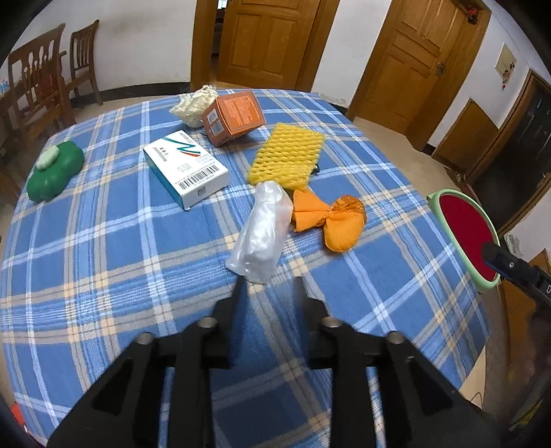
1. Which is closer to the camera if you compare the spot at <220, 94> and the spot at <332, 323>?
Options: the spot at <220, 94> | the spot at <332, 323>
the spot at <332, 323>
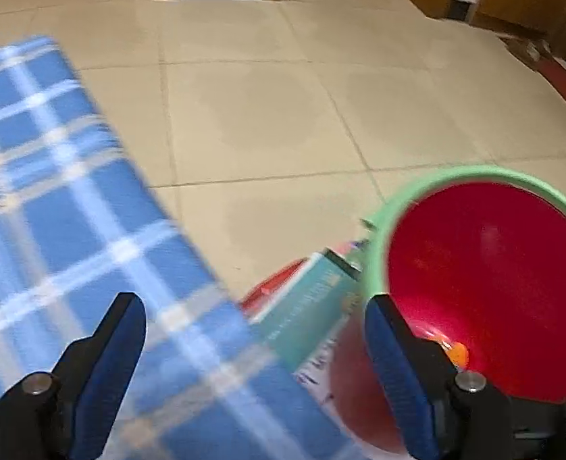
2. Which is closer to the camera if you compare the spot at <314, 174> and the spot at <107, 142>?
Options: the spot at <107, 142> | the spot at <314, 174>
the spot at <107, 142>
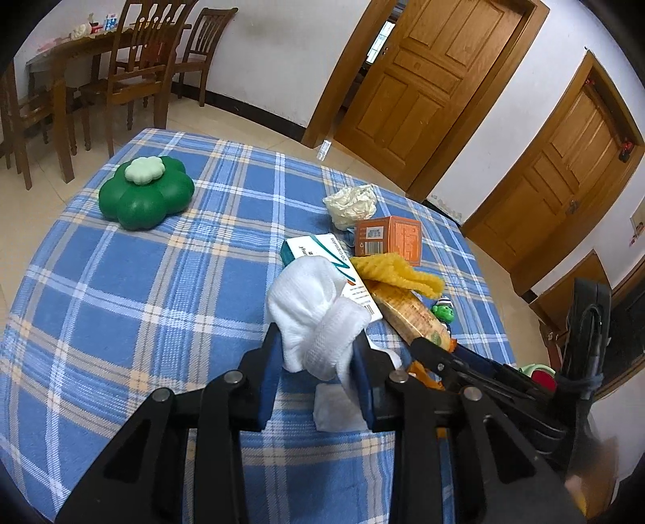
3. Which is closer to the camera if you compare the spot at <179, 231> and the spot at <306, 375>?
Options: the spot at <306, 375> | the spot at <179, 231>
the spot at <306, 375>
